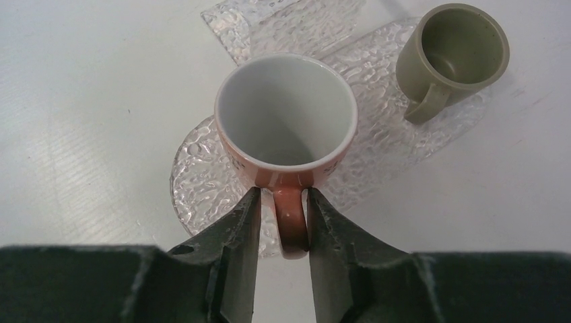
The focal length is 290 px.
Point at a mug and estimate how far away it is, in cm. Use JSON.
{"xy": [454, 54], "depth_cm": 23.0}
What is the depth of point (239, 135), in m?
0.147
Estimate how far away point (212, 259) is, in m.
0.063
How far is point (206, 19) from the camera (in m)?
0.250
